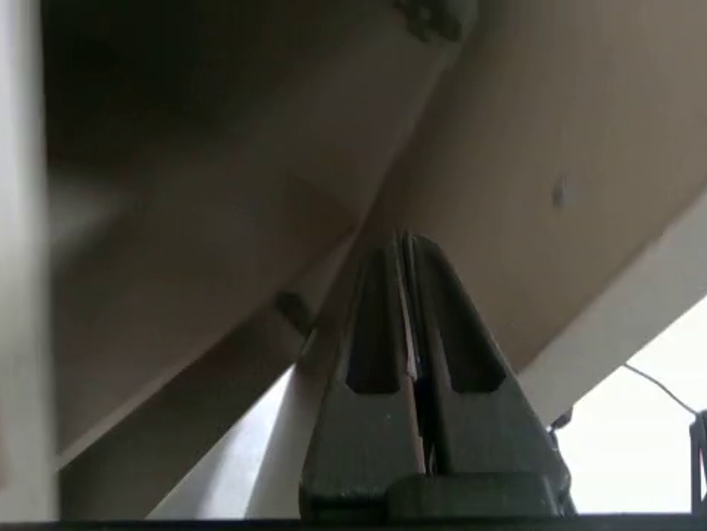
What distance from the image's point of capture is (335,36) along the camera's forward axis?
46.1 centimetres

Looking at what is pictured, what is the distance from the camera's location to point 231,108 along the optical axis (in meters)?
0.550

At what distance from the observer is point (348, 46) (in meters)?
0.460

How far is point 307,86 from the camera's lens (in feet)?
1.631

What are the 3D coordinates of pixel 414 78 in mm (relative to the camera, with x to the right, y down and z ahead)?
(57, -175, 452)

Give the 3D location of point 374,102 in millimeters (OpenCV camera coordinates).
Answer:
(21, -161, 479)

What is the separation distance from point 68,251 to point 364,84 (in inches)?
11.84

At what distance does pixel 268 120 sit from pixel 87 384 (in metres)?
0.339

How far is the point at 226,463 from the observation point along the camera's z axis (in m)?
0.691

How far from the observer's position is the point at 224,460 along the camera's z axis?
0.693 m

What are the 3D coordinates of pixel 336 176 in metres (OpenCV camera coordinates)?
(-0.019, -0.100, 0.543)

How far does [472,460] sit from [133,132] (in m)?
0.521

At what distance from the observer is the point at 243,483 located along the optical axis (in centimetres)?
69.4

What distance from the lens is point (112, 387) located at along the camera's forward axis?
0.312m

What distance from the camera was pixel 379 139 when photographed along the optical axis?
19.65 inches

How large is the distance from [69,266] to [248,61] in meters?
0.282

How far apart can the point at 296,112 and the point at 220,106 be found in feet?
0.326
